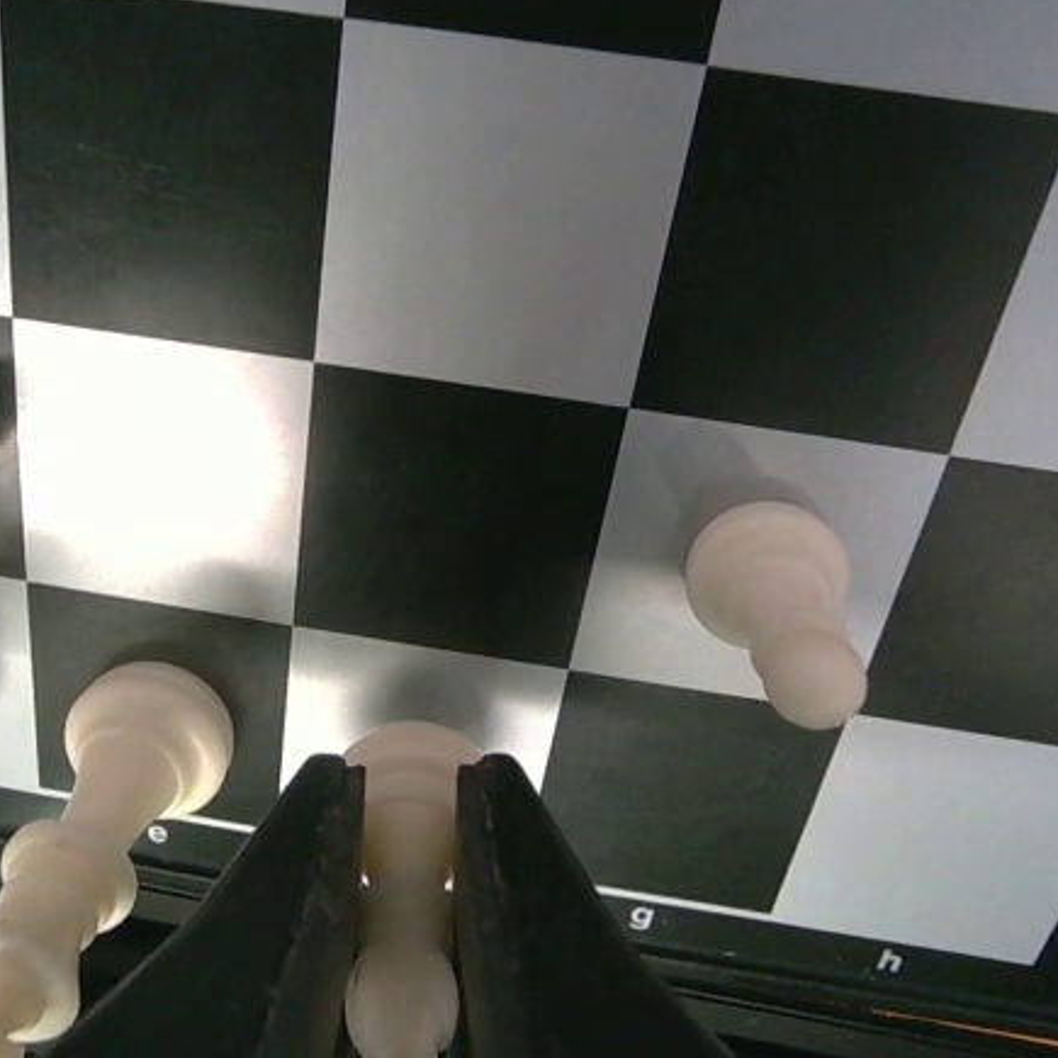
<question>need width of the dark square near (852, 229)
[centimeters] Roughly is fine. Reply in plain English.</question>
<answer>A gripper closing on the dark square near (852, 229) needs an opening of about 3 cm.</answer>
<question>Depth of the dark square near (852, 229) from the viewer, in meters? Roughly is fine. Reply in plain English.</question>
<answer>The distance from the camera to the dark square near (852, 229) is 0.09 m.</answer>
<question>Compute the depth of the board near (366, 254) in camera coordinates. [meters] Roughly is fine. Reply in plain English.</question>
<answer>Seen from the camera, the board near (366, 254) lies at a depth of 0.09 m.</answer>
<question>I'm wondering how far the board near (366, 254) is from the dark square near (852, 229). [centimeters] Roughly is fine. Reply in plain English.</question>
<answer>The direct distance between the dark square near (852, 229) and the board near (366, 254) works out to 4 cm.</answer>
